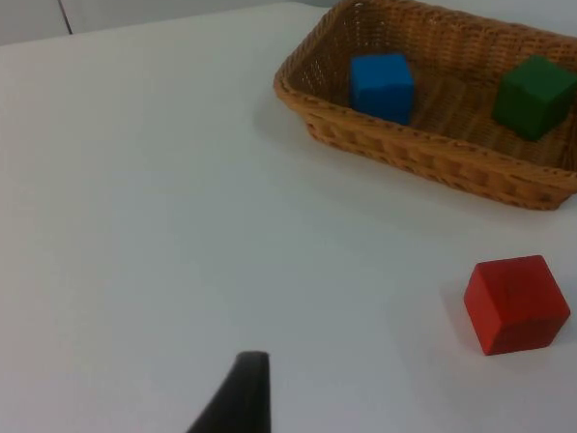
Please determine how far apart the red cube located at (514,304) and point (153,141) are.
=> approximately 36.7 centimeters
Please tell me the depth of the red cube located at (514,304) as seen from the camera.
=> approximately 39.9 centimeters
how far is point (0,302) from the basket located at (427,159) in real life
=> approximately 36.9 centimeters
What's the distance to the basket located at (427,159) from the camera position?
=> approximately 51.5 centimeters
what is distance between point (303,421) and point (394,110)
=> approximately 29.7 centimeters
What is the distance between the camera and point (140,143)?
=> approximately 58.6 centimeters
